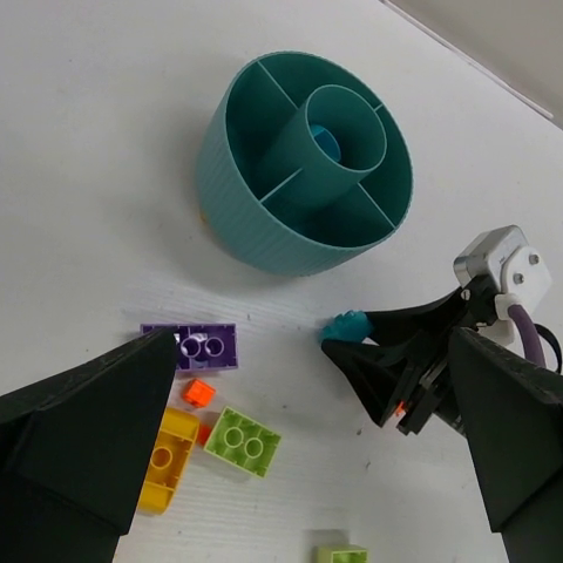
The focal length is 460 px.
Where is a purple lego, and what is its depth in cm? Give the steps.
Location: (208, 346)
Opposite edges: (189, 325), (189, 371)
Apparent size = 371 - 325 = 46 px
Actual size ≈ 3.1 cm
Depth = focal length · actual size / apparent size = 460 · 3.1 / 46 = 31.0 cm
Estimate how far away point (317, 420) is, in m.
0.361
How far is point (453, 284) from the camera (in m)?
0.480
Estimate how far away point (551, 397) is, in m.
0.086
